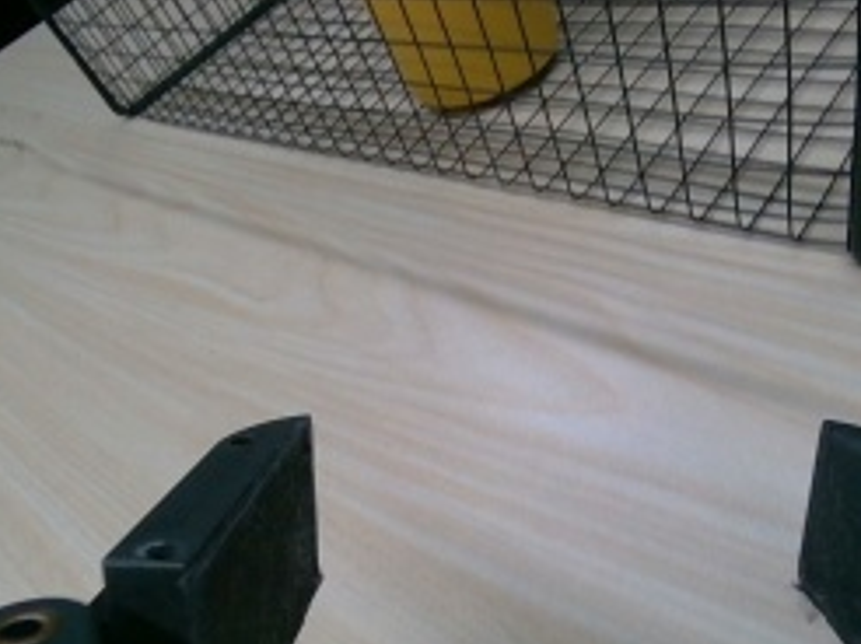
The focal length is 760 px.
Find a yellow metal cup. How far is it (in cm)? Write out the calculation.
Position in the image: (474, 50)
Edge pixels: (390, 50), (554, 50)
Apparent span = 554 - 390 = 164 px
Real span ≈ 5.8 cm
Distance = focal length × real span / apparent span = 760 × 5.8 / 164 = 26.9 cm
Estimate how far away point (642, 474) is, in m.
0.160
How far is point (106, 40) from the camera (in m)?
0.491
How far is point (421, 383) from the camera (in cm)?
19.8
